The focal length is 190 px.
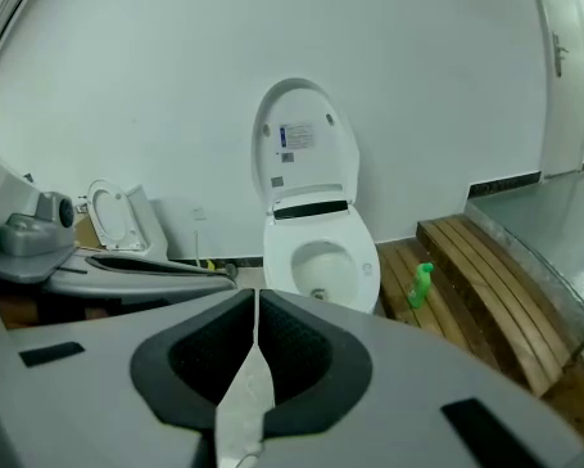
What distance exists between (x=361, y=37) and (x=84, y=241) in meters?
1.707

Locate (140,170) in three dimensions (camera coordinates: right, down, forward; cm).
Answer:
(-84.3, -33.3, 84.6)

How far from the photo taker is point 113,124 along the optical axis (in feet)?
2.226

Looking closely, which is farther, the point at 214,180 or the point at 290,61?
the point at 214,180

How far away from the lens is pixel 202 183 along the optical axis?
905 millimetres

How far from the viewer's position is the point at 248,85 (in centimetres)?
64.8

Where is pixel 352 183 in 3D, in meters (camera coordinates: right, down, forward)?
(0.247, -0.198, 0.761)

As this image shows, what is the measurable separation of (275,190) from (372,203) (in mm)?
531

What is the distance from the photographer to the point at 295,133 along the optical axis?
71.2cm

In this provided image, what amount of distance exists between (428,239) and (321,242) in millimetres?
694

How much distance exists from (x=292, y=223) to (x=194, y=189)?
0.572 metres

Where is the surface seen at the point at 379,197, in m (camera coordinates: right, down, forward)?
(0.455, -0.177, 0.972)

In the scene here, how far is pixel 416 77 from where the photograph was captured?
0.639m

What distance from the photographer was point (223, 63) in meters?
0.584

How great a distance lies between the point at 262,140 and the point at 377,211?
702 millimetres

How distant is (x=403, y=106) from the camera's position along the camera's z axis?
71.6 centimetres

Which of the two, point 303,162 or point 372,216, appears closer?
point 303,162

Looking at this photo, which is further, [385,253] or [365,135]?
[385,253]

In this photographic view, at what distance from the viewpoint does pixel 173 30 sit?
1.523 ft

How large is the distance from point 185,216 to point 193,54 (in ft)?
2.796

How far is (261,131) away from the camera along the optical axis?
69.9cm
